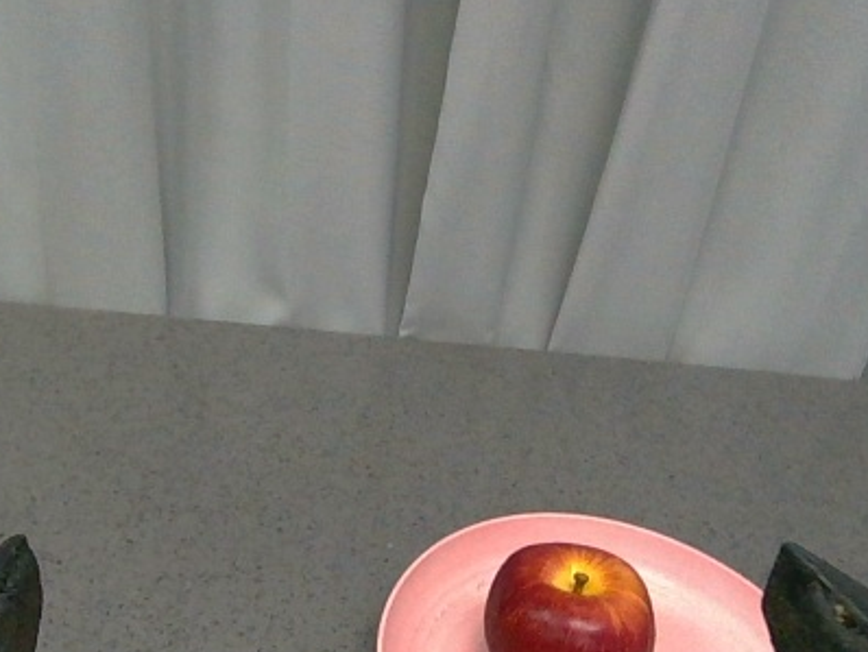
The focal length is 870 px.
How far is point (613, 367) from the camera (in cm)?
73.1
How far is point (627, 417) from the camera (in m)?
0.67
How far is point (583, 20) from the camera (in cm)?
61.0
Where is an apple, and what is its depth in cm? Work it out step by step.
Position in the image: (570, 616)
Edges: (485, 634), (655, 634)
Apparent span = 655 - 485 = 170 px
True span ≈ 7.5 cm
Depth = focal length × true span / apparent span = 870 × 7.5 / 170 = 38.4 cm
